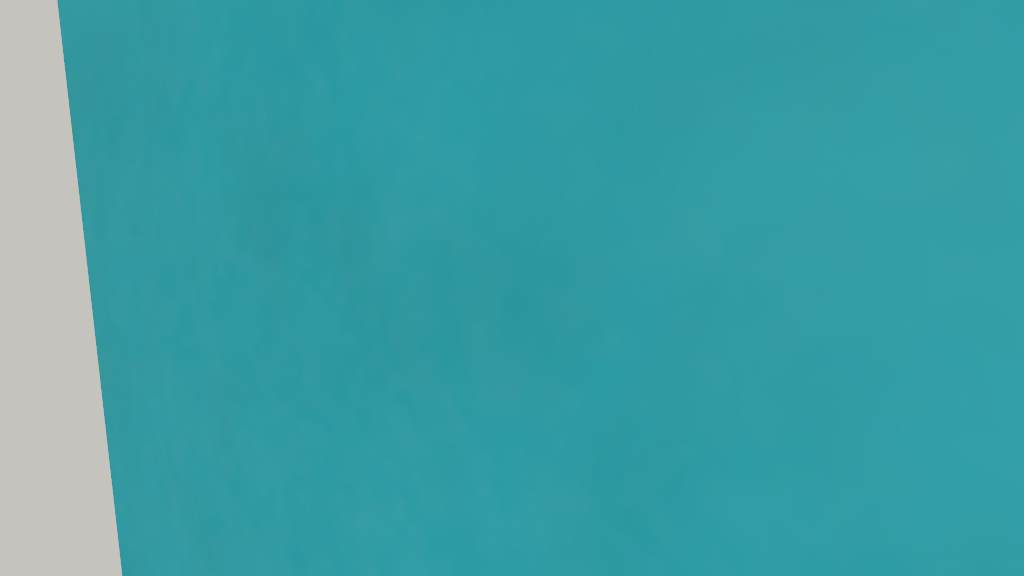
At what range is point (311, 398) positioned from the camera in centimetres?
90.5

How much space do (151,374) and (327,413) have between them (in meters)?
0.426

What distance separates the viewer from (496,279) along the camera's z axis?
70.4cm

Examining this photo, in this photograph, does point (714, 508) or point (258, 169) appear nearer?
point (714, 508)

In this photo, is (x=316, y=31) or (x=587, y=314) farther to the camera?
(x=316, y=31)

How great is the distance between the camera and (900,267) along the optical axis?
1.599 feet

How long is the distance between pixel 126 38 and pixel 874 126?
103.0 centimetres

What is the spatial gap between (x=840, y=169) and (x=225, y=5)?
75.9cm

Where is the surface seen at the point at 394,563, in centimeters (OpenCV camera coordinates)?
(-12.5, 29.4, 83.5)

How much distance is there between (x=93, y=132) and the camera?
3.985 ft

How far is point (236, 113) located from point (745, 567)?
757mm

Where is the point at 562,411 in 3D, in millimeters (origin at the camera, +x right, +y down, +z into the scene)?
(43, 106, 670)

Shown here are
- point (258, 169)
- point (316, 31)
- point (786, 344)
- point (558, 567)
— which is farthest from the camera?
point (258, 169)

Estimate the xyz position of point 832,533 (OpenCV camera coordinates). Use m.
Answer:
(0.217, 0.166, 0.530)

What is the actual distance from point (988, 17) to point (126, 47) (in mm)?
1080

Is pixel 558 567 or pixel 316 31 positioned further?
pixel 316 31

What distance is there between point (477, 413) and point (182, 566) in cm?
68.3

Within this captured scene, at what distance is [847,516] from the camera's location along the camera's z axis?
0.522 m

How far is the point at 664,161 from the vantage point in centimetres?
58.6

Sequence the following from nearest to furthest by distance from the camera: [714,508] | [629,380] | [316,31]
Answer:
[714,508]
[629,380]
[316,31]

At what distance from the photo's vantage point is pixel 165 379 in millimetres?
1135

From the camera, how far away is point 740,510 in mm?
572

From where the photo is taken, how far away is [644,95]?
591mm
